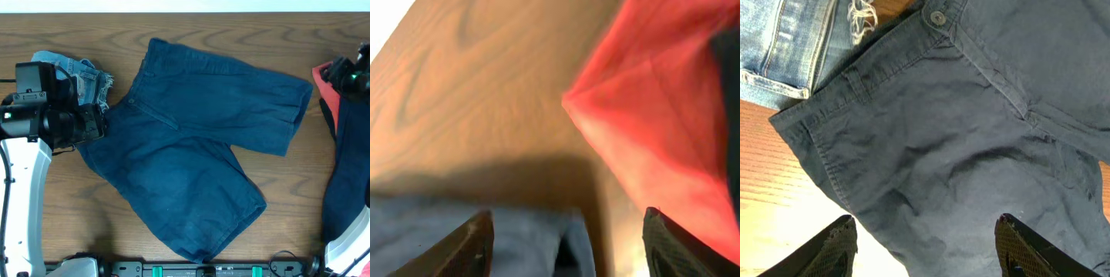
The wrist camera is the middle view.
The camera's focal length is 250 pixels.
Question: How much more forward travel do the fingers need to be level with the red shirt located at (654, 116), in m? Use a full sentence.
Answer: The gripper's remaining advance to be level with the red shirt located at (654, 116) is 0.054m.

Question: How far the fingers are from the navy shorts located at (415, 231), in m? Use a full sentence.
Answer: From the fingertips, the distance to the navy shorts located at (415, 231) comes to 0.272m.

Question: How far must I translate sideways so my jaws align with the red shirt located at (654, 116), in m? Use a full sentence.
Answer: To line the gripper up with the red shirt located at (654, 116), it needs to move 0.046m right.

